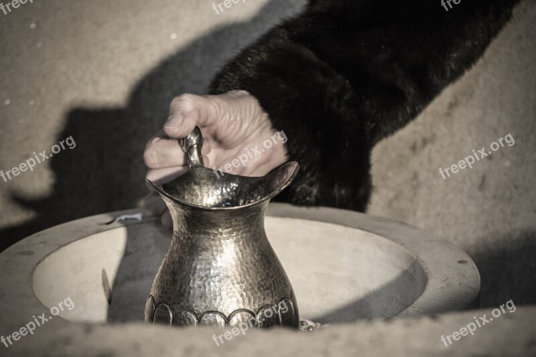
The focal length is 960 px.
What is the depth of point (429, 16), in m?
1.068
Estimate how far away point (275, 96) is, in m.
0.961
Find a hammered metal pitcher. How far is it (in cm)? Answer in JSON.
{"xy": [221, 250], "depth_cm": 74.9}
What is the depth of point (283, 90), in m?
0.965
